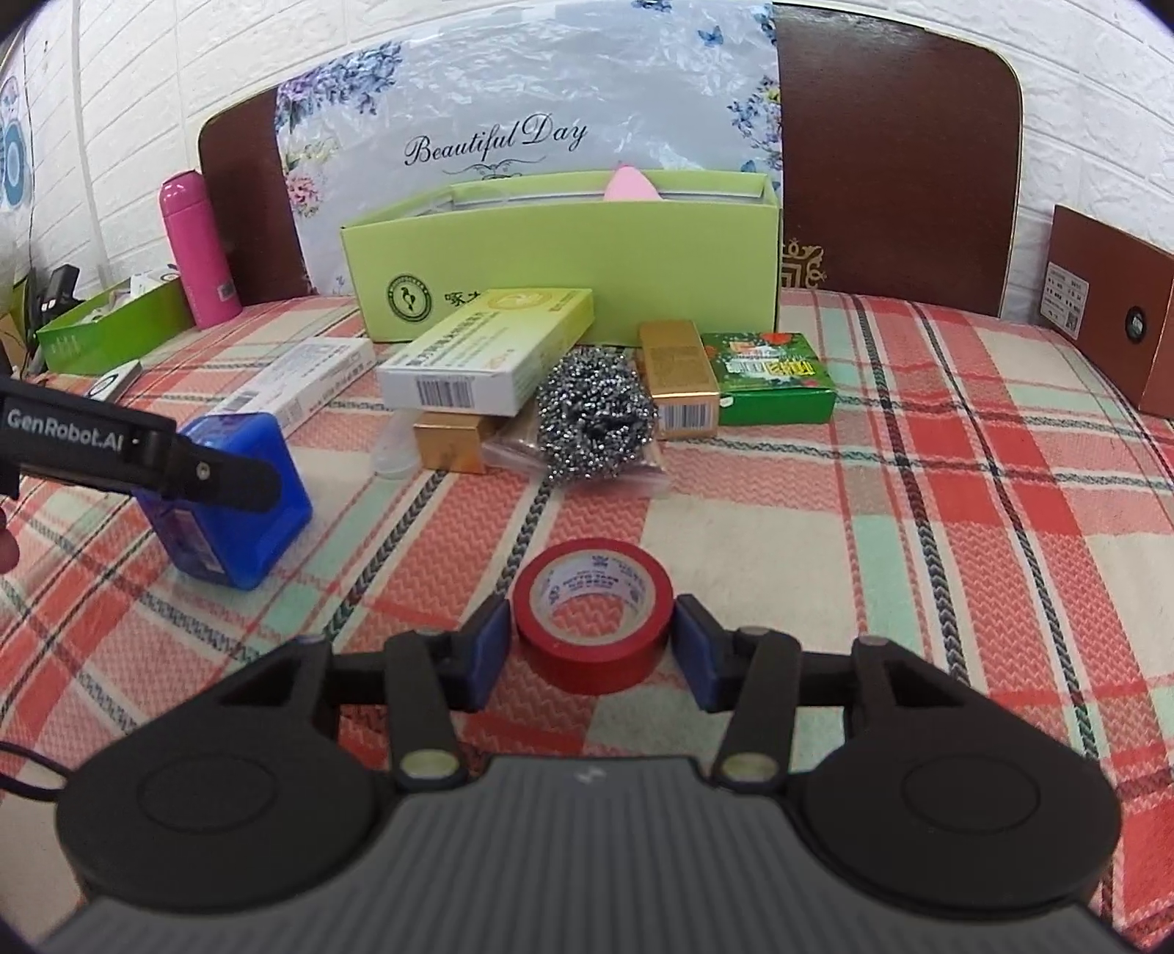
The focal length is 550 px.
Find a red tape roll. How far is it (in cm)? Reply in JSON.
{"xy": [617, 660], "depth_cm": 12.1}
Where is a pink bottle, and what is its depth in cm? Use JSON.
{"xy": [185, 207], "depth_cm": 43.9}
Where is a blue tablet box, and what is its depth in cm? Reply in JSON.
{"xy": [218, 544], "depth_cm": 16.6}
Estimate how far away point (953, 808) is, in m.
0.04
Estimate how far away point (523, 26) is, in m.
0.34
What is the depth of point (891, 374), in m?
0.28
